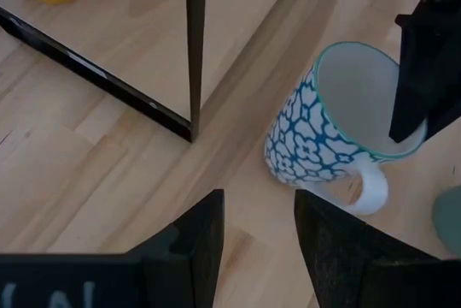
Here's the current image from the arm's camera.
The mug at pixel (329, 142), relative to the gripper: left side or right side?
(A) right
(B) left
(A) right
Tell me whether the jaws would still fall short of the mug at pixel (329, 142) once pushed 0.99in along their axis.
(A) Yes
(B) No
(A) Yes
